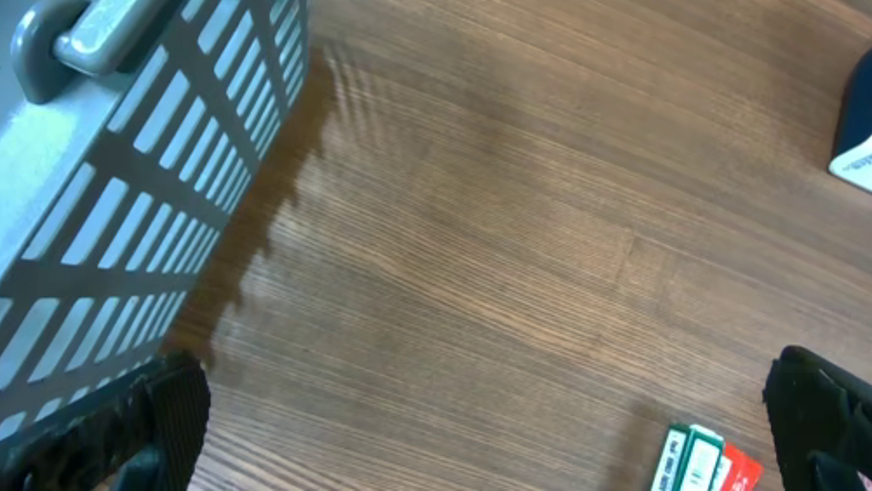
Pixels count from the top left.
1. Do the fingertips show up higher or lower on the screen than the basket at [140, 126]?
lower
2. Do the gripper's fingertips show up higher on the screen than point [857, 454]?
yes
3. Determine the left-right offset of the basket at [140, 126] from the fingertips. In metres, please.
left: 0.091 metres
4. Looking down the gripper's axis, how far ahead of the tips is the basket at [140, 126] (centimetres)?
roughly 6.8 centimetres
